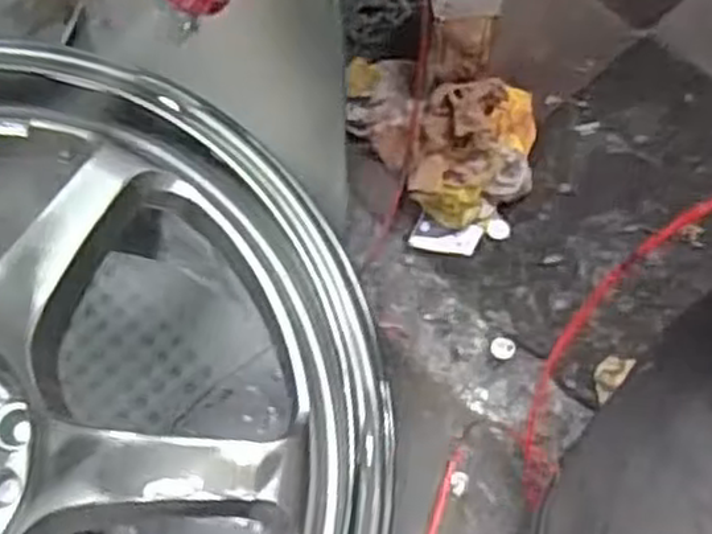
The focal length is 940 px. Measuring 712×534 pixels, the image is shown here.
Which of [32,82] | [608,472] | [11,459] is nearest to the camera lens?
[608,472]

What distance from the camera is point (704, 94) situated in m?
1.791

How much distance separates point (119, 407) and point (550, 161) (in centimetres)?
87.1

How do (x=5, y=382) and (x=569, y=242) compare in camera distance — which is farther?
(x=569, y=242)

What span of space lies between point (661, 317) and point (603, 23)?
62.3cm

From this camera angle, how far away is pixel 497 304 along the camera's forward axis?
158.7 centimetres

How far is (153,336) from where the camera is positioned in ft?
5.174

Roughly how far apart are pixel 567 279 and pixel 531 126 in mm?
301

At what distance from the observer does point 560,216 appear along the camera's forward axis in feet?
5.440

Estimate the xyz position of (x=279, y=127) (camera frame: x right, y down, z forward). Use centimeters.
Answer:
(-10.9, -19.7, 132.5)

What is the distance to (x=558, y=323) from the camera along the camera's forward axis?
1.568 meters

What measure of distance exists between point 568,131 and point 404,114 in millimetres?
301

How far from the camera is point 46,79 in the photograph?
21.72 inches

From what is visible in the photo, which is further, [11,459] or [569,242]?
[569,242]

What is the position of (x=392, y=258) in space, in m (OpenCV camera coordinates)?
(0.064, -0.015, 1.622)

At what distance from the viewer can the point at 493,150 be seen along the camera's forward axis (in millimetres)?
1673

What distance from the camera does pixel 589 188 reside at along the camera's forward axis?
1690 mm

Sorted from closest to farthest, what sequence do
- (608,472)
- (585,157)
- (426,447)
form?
(608,472) → (426,447) → (585,157)

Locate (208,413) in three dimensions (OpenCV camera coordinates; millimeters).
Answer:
(-249, 245, 1568)

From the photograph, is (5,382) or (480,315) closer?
(5,382)

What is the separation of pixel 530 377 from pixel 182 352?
57.6cm

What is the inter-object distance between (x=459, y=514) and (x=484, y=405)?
18.1 centimetres

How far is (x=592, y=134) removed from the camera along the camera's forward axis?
1746 mm
